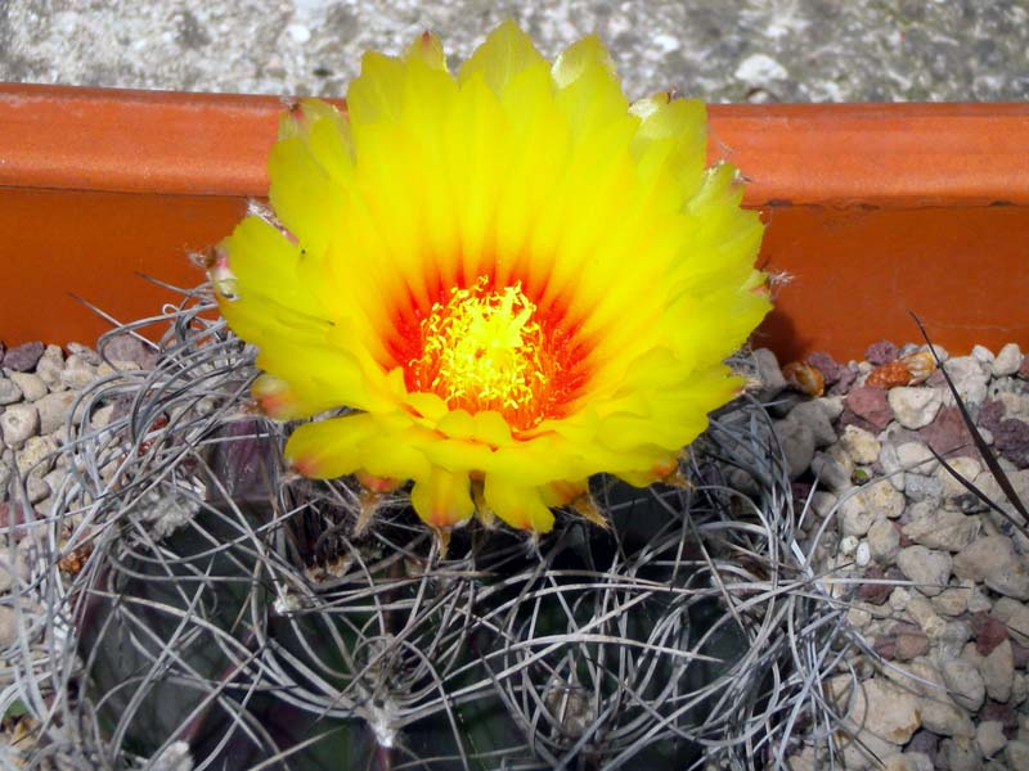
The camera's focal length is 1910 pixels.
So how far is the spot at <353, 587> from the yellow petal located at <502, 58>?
Around 0.074 m

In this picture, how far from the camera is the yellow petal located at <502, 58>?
Around 0.251 m

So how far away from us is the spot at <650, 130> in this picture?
Around 0.253 m

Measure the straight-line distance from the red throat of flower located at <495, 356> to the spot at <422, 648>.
Around 0.041 m

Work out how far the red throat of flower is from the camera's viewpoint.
Around 0.260 m

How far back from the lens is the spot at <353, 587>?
Around 0.261 m

